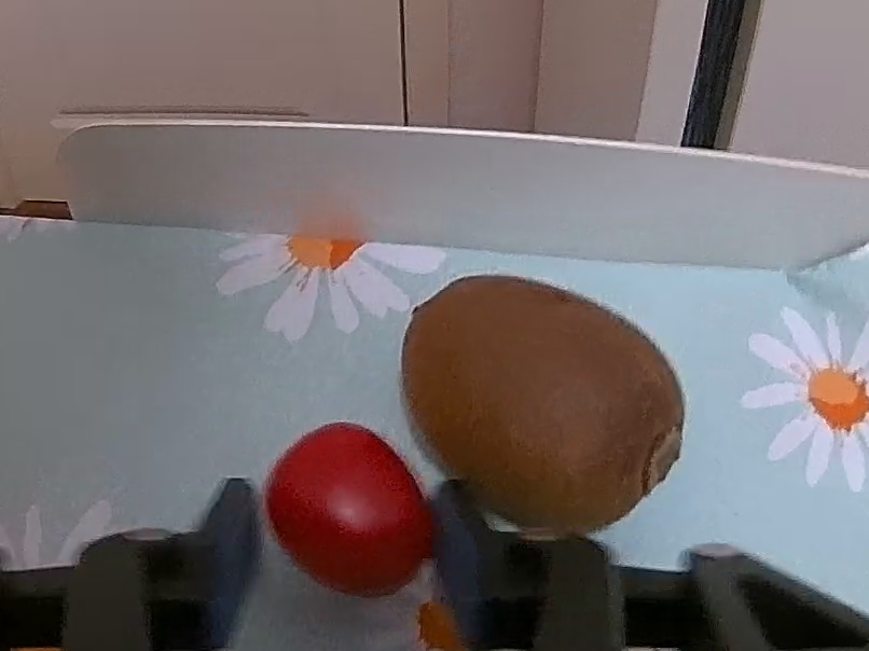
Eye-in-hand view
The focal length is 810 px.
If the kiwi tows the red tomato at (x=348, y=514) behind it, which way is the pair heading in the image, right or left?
Right.
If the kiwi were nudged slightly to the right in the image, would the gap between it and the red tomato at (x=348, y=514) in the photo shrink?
No.
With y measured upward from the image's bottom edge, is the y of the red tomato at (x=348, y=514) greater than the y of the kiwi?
No.
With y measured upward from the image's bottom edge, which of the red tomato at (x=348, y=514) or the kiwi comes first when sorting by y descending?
The kiwi.
